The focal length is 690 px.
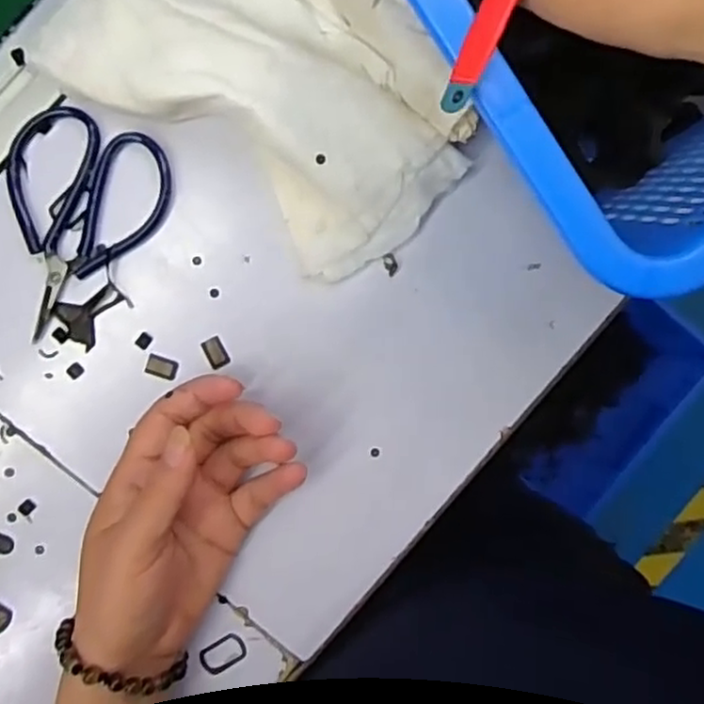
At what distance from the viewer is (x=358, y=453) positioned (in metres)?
0.383

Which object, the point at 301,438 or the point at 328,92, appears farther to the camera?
the point at 301,438

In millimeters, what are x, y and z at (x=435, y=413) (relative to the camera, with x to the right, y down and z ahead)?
(47, 35, 386)

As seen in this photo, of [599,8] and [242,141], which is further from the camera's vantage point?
[242,141]

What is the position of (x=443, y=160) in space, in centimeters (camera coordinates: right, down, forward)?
(4.8, -9.9, 35.7)

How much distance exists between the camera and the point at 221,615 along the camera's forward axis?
15.02 inches

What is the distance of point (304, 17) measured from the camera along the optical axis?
0.344 metres

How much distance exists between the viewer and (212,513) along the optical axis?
1.169ft

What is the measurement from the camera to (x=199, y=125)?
362mm

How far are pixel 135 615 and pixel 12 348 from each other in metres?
0.154

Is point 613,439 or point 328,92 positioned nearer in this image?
point 328,92

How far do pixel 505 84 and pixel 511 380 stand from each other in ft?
0.580

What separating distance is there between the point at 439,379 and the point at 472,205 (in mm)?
98

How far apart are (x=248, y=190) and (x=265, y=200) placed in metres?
0.011

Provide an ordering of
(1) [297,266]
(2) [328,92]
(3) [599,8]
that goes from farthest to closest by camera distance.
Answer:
(1) [297,266] > (2) [328,92] > (3) [599,8]

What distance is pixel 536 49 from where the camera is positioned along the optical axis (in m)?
0.293

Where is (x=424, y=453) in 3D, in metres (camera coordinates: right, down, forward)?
(0.040, 0.057, 0.387)

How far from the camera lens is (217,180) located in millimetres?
366

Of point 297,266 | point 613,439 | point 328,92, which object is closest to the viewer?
point 328,92

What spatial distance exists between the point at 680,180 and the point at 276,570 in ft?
0.961

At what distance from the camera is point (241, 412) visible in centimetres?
34.5

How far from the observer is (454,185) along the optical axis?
1.223 feet

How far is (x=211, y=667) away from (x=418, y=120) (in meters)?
0.315
